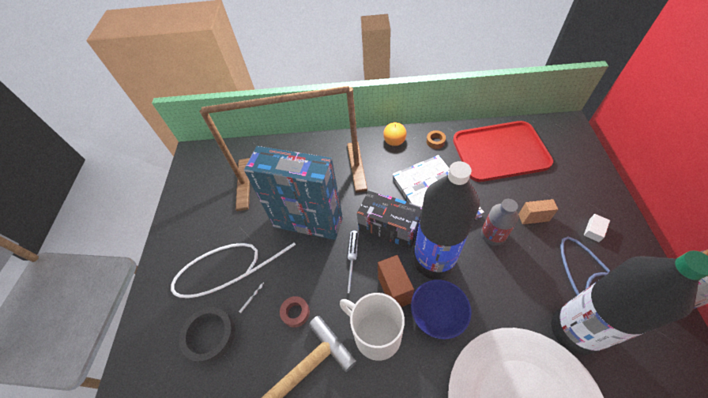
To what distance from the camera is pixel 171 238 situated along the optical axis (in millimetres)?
834

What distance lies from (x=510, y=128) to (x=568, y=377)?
60.7 centimetres

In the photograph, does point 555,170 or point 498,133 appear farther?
point 498,133

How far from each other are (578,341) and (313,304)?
19.00 inches

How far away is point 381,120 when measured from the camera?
99.6 centimetres

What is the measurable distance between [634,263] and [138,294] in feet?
2.944

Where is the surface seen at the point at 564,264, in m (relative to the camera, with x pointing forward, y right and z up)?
(0.728, 0.435, -0.136)

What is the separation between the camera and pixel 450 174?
50.3 cm

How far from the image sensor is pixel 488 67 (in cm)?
248.0

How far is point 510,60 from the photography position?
2.507 m

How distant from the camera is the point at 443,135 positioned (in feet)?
3.051

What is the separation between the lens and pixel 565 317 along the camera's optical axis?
2.022 ft

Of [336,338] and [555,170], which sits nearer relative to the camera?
[336,338]

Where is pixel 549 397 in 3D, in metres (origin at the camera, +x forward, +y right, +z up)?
(0.600, 0.333, -0.339)

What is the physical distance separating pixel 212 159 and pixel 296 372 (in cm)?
60.6

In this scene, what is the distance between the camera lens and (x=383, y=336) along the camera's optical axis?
674mm
